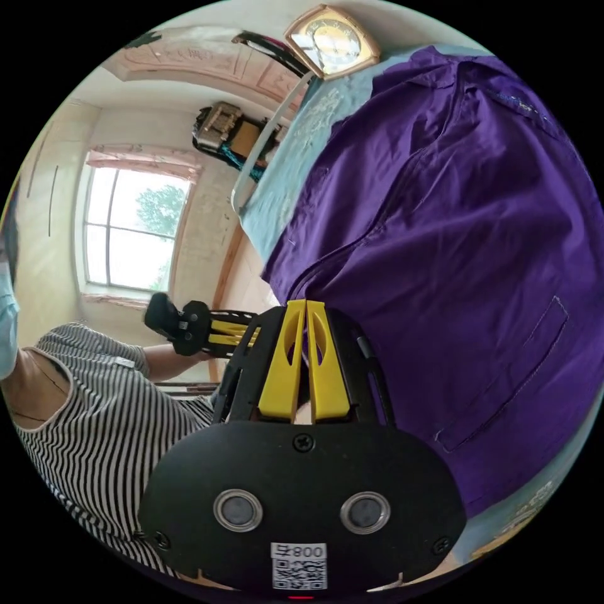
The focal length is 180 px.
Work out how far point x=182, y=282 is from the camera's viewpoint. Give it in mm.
3320 millimetres
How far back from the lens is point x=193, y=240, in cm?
292.1 centimetres
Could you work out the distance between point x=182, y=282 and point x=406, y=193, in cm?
423.8 centimetres
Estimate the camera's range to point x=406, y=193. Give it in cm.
20.7 centimetres
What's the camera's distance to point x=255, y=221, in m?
0.759 metres
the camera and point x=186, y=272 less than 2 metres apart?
no
